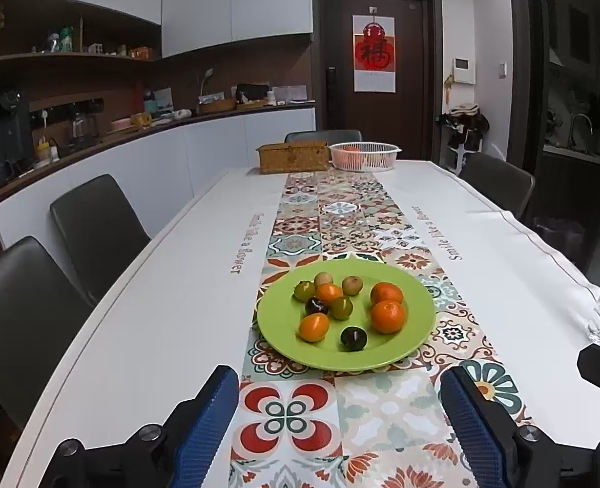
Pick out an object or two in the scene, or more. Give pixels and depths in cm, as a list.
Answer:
- smaller orange fruit (314, 327): 33.2 cm
- long dining table (164, 327): 39.9 cm

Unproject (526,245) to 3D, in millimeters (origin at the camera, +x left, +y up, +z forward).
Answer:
(-461, 12, 527)

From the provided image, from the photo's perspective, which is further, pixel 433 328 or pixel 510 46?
pixel 510 46

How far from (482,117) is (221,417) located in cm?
244.2

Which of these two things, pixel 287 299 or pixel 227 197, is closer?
pixel 287 299

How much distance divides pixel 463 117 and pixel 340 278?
6.761ft

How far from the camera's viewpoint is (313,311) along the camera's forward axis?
37.2 cm

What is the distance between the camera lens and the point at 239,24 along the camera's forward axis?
164.1 cm

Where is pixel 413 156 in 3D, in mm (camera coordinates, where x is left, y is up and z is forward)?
(-915, 749, 2429)

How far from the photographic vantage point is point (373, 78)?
7.227 ft

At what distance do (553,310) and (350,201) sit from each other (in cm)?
54.0

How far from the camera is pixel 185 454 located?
66 millimetres

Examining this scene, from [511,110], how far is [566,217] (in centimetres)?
98.9

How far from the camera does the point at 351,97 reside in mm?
2279

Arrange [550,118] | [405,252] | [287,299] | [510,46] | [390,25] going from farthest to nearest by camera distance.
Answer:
[390,25] > [550,118] > [510,46] > [405,252] > [287,299]

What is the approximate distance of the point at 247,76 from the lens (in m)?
2.046

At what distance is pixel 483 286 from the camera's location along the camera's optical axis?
41.2cm

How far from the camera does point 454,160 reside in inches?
83.03
